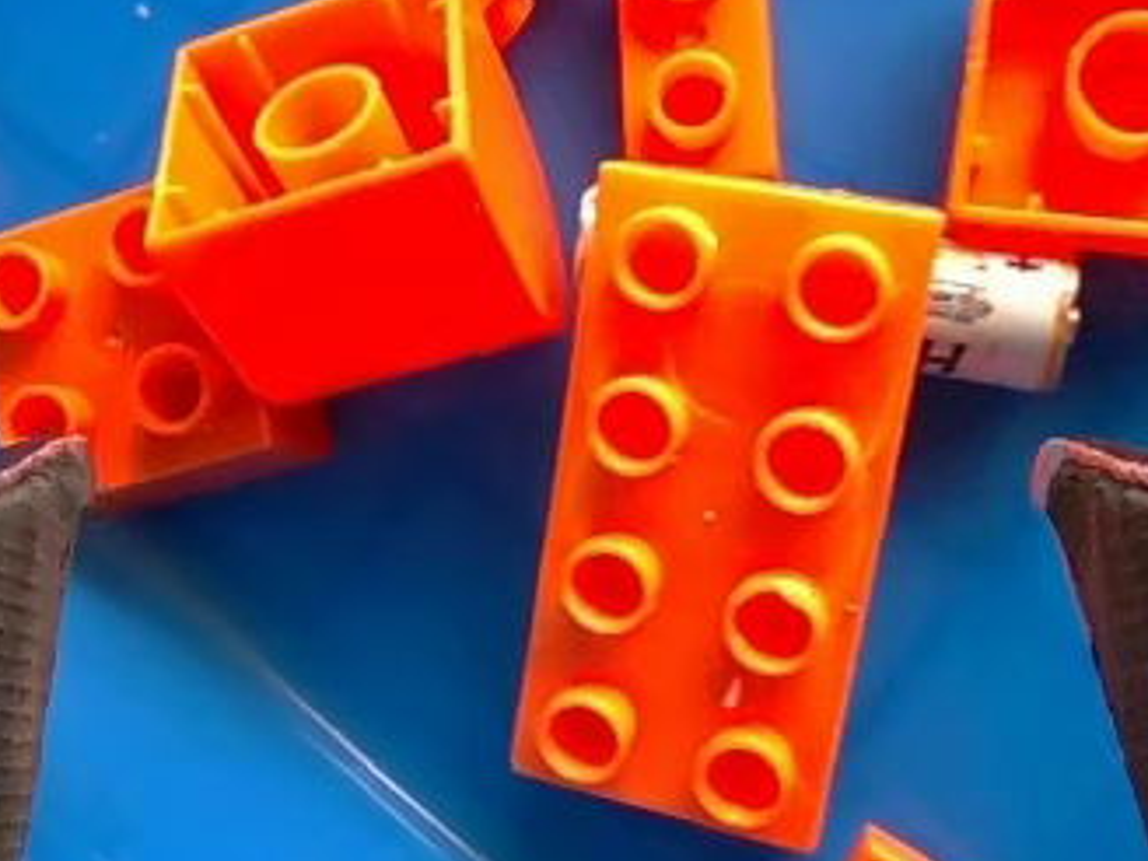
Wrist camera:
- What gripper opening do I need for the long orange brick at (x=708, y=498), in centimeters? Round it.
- about 3 centimeters
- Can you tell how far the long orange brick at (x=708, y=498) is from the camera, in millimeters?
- about 129 millimeters
